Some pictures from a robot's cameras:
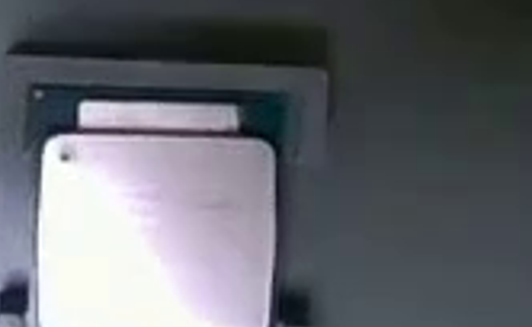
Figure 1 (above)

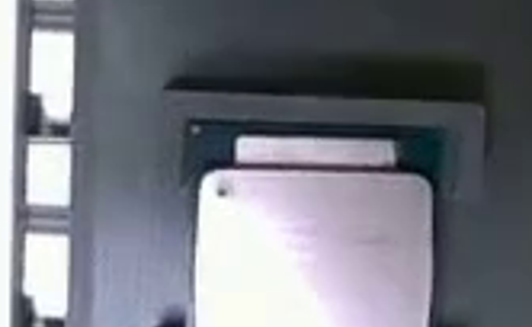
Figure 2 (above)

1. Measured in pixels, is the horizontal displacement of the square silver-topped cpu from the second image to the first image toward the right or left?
left
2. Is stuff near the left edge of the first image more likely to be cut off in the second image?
no
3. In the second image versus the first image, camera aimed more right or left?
left
